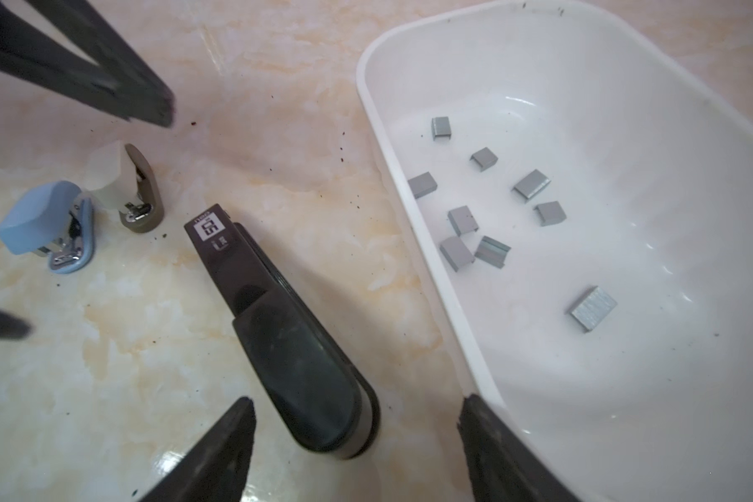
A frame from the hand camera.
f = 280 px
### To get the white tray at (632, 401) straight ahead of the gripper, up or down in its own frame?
down

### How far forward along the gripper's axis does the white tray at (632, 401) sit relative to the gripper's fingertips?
about 30 millimeters

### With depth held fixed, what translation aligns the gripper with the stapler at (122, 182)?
left by 147 millimeters, up by 44 millimeters

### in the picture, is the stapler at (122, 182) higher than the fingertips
yes

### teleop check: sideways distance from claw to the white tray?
right by 139 millimeters

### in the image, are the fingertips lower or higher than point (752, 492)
higher

